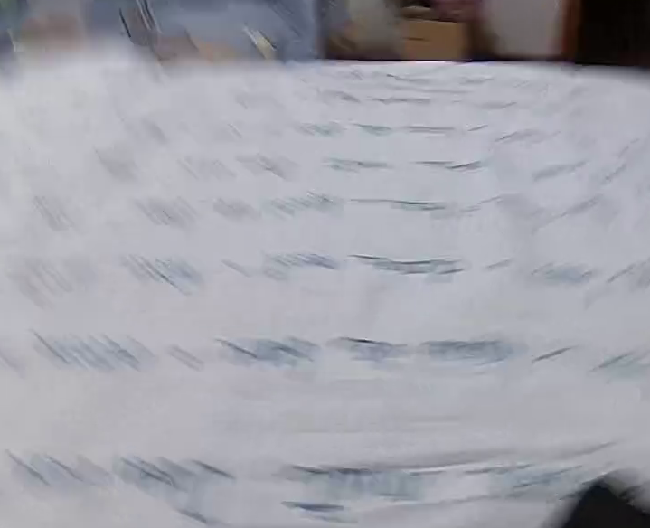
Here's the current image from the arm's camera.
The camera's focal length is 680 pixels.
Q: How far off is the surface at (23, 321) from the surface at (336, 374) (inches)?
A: 6.1 inches.
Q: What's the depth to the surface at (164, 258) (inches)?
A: 13.5 inches.
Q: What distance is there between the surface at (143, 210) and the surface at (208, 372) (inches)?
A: 6.4 inches.
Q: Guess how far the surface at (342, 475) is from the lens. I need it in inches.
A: 8.4 inches.
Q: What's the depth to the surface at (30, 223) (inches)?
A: 15.2 inches.
